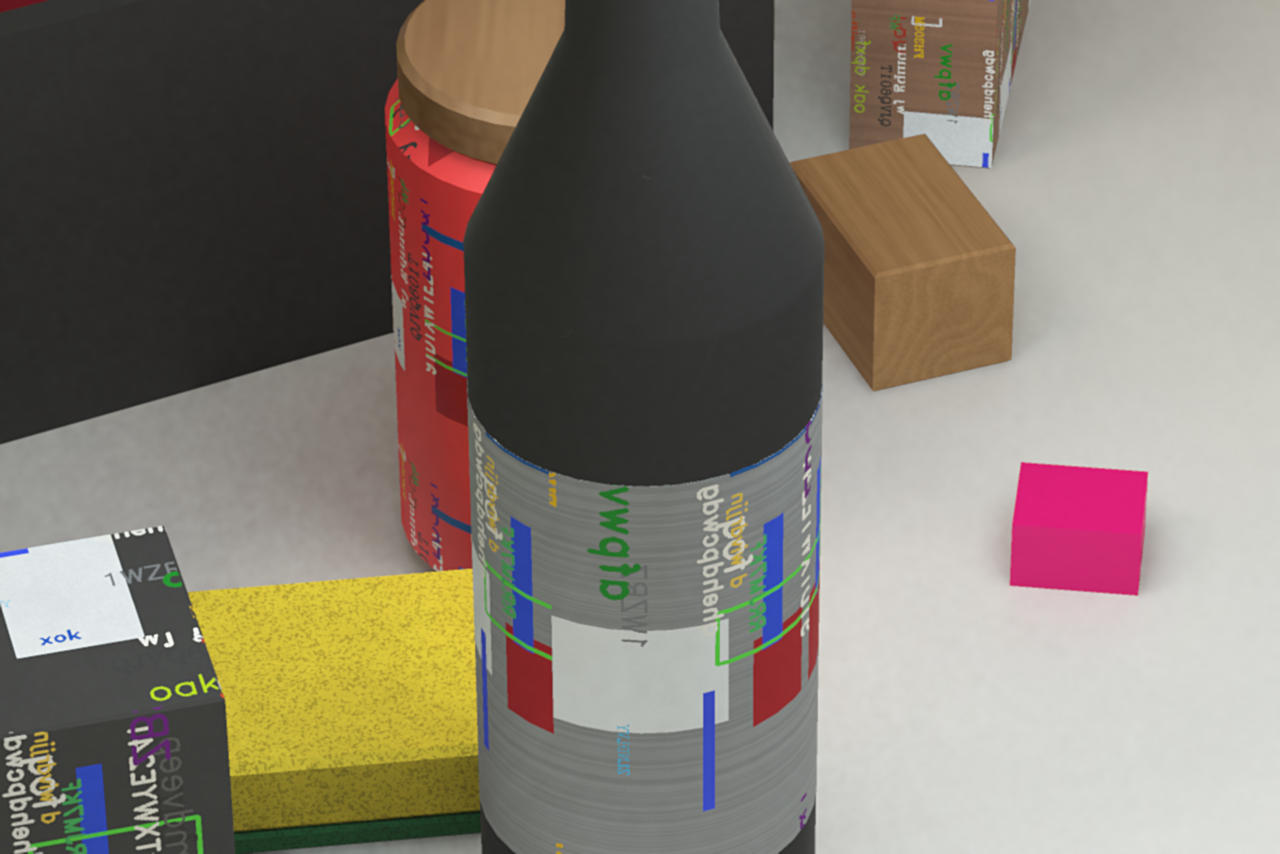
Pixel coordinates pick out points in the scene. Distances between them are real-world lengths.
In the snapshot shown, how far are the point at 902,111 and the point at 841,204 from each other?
3.29 inches

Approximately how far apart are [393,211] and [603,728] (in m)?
0.186

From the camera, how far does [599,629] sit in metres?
1.176

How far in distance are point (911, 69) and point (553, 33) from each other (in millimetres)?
223

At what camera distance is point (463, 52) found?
4.288 ft

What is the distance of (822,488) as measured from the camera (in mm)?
1408

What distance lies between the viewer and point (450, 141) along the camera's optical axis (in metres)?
1.295

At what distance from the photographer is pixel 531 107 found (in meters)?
1.142

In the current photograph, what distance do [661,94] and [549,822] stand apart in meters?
0.181

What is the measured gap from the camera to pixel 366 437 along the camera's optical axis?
1428 mm

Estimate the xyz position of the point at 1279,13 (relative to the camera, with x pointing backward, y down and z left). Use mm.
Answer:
(-1598, -119, -185)

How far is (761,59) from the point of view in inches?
58.10

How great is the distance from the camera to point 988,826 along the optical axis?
1297 mm

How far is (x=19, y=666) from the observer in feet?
3.899

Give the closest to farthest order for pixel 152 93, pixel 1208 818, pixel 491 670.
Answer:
pixel 491 670, pixel 1208 818, pixel 152 93

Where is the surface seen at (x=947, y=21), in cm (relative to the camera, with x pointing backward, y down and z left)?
(-150.5, -11.0, -8.4)

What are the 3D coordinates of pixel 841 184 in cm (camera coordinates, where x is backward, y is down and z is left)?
(-145.6, -6.4, -5.3)

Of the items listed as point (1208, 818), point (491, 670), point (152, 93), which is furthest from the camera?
point (152, 93)

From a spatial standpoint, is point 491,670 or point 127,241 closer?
point 491,670

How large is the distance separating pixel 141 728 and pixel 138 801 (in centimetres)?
2.0

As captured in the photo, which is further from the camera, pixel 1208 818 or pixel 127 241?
pixel 127 241

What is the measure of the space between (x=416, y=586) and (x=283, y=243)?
0.457ft

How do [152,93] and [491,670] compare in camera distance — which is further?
[152,93]
